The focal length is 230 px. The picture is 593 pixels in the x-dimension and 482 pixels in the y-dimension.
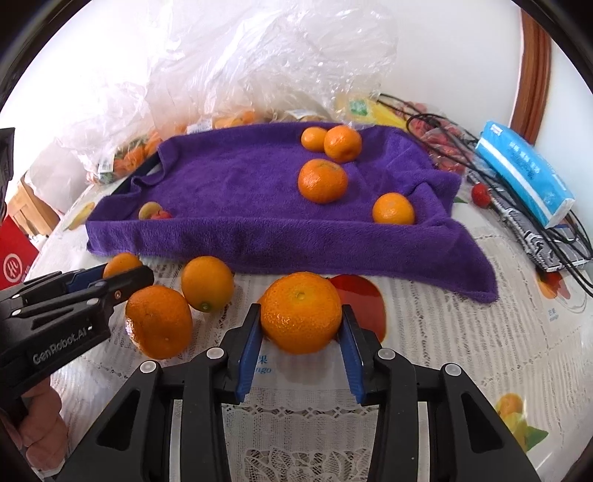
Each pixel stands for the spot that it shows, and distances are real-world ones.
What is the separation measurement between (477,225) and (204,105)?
0.376 m

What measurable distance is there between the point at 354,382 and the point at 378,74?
0.973ft

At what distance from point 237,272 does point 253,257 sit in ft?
0.067

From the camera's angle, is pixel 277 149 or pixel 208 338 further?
pixel 277 149

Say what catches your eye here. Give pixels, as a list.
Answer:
- blue tissue pack (522,172)

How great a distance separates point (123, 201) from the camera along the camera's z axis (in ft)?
0.671

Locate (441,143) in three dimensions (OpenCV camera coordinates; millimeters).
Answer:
(184, -142, 233)

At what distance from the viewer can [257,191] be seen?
0.217 meters

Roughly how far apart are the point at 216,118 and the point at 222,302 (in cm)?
28.8

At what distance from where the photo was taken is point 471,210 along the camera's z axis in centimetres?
18.7

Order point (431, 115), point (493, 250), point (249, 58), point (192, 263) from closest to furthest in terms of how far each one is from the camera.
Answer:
1. point (192, 263)
2. point (493, 250)
3. point (249, 58)
4. point (431, 115)

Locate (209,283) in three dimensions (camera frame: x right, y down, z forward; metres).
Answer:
(-0.053, 0.018, 0.125)

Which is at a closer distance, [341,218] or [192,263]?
[192,263]

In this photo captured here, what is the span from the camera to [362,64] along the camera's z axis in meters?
0.194

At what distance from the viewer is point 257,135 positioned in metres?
0.281

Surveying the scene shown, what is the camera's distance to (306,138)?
26.0 centimetres

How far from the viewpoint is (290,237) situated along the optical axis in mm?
137

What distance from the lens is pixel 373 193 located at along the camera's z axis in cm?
19.6
